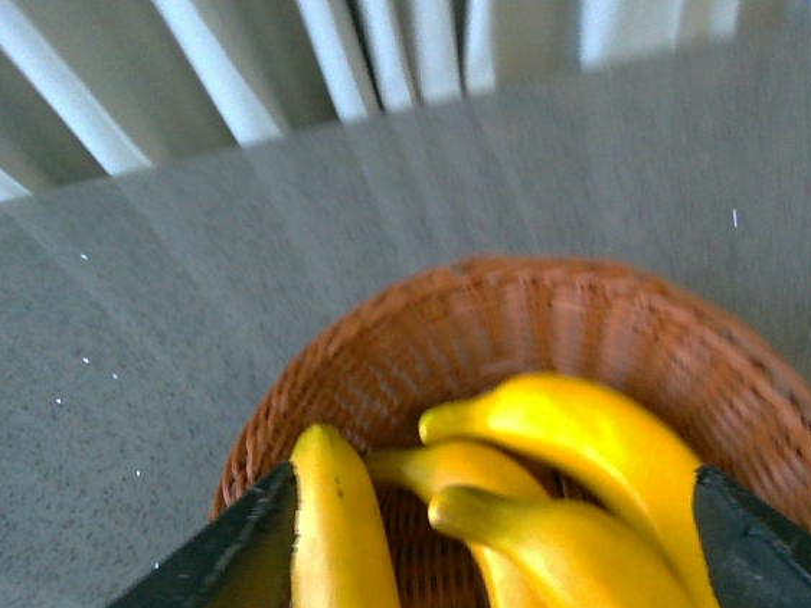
Query: how far in front of the tool tip is the basket at 464,324, along the approach
Result: 0.178 m
